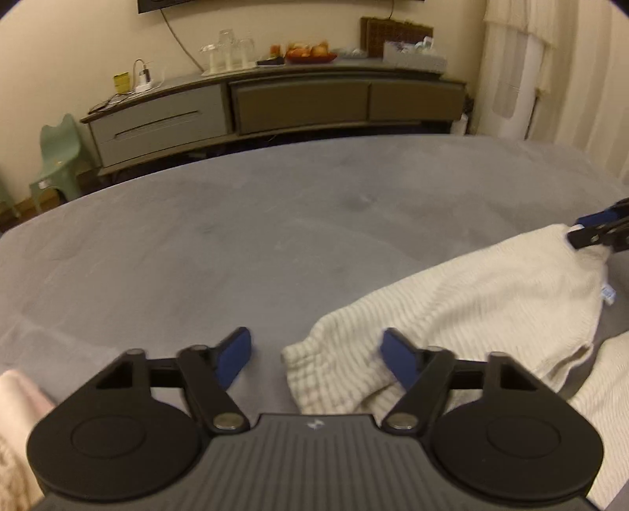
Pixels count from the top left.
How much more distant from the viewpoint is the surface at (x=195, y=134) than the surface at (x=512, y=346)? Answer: 91 centimetres
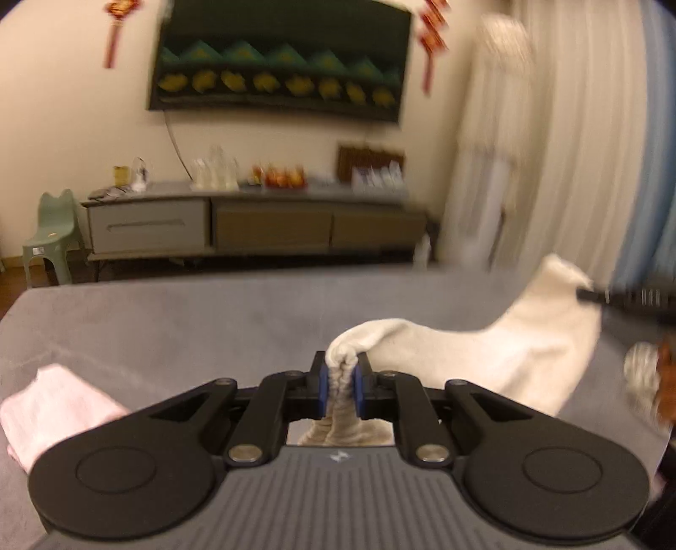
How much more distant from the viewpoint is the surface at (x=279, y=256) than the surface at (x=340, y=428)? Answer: 144 centimetres
